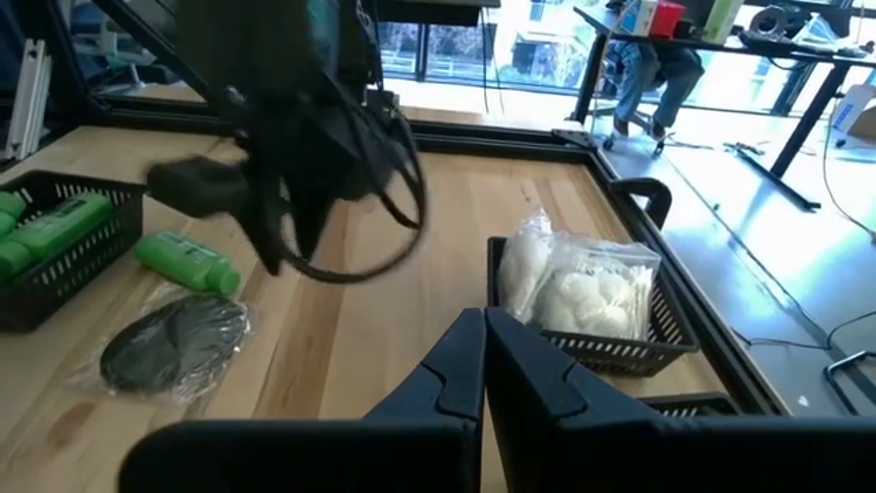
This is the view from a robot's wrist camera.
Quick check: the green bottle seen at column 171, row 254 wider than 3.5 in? no
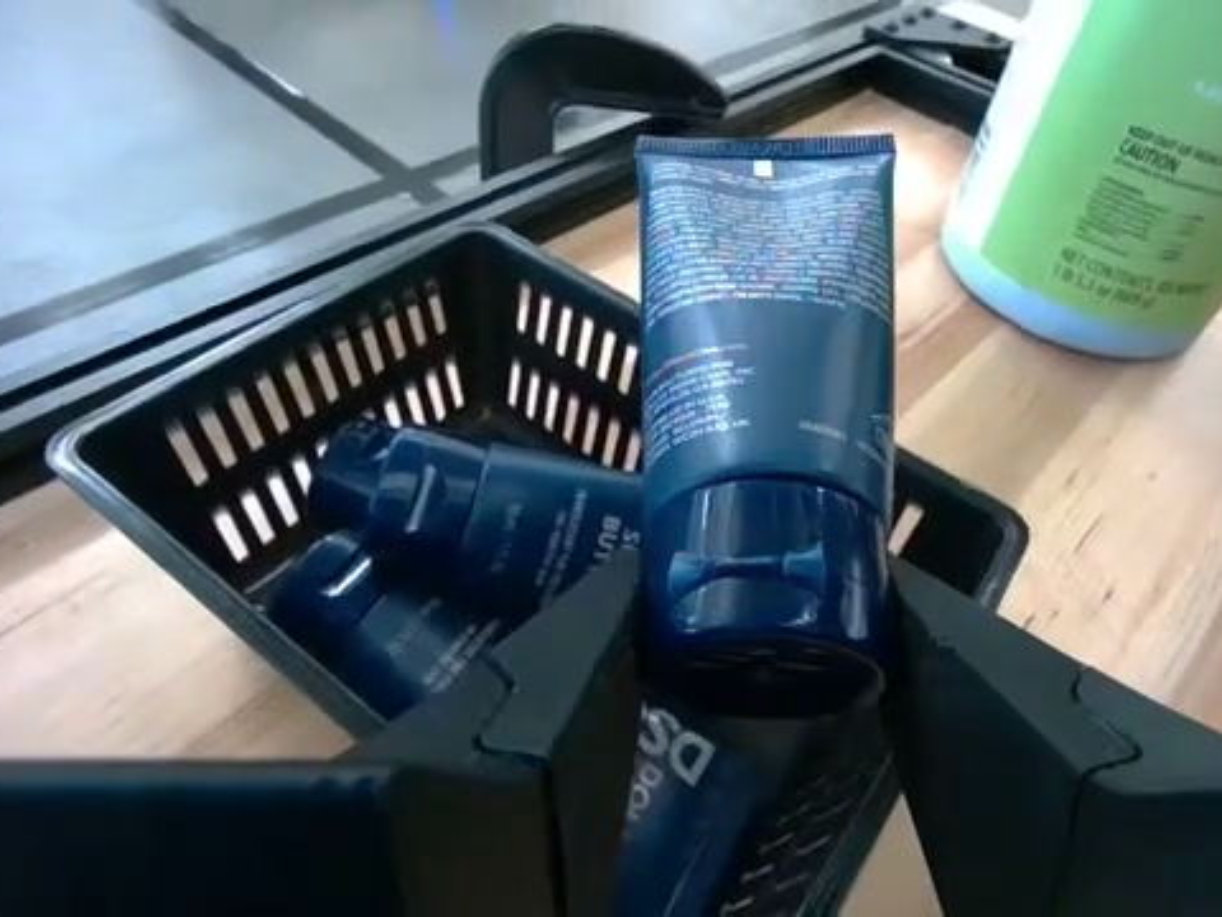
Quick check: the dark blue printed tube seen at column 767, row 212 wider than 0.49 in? yes
